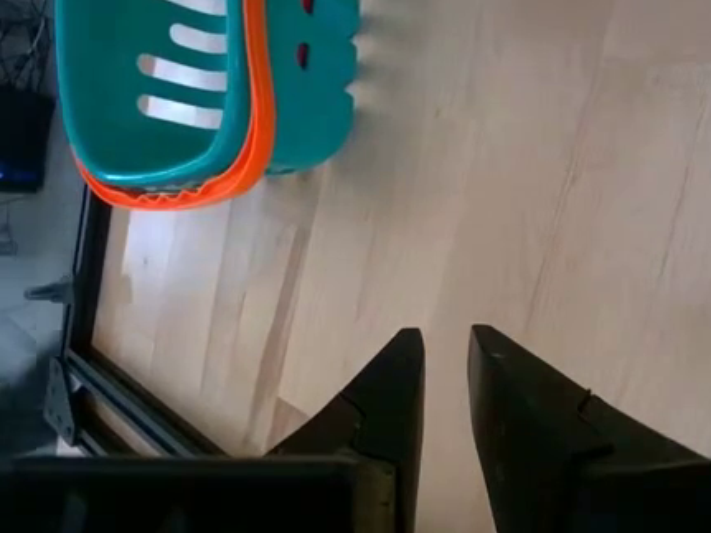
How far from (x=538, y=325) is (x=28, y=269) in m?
3.091

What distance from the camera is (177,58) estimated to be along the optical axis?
0.333m

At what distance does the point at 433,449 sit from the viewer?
268mm

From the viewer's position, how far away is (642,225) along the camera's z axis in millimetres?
206

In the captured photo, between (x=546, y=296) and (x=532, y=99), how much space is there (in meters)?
0.089

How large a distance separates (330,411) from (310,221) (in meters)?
0.258

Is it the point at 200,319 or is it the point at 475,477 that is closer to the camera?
the point at 475,477

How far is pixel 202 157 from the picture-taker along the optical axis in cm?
23.1

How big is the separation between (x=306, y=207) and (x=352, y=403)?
0.261m

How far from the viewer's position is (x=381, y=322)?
289mm

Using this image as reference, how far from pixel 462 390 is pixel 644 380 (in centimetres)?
8.3

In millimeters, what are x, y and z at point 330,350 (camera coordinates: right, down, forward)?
(-14, 49, 312)

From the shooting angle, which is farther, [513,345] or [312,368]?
[312,368]

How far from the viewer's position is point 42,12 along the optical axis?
2.676m

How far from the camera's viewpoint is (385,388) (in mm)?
77

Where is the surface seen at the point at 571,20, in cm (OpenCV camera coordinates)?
(9.4, -10.7, 22.4)

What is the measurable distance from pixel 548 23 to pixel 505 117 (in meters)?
0.044

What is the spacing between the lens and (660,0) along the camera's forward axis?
0.202 metres

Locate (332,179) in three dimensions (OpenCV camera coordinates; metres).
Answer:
(-0.013, -0.051, 0.312)

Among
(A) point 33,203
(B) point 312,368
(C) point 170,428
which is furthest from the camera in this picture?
(A) point 33,203

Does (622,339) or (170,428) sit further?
(170,428)

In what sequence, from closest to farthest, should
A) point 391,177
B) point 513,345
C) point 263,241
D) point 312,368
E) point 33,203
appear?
1. point 513,345
2. point 391,177
3. point 312,368
4. point 263,241
5. point 33,203

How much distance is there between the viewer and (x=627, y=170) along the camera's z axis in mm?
210
